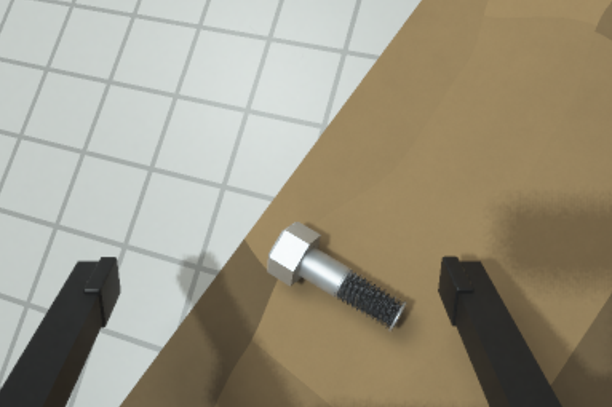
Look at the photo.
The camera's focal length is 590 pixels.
Robot, is the bolt near (328, 275) under 4.6cm from your finger tips?
Answer:
yes
How far am I from the surface at (526, 131), measured at the fingertips?
Answer:
10.8cm
what's the forward distance to the surface at (262, 185) from the fingertips along the approach axis
Answer:
5.6cm
sideways move needed to align with the surface at (523, 63)?
Answer:
right by 9.4cm
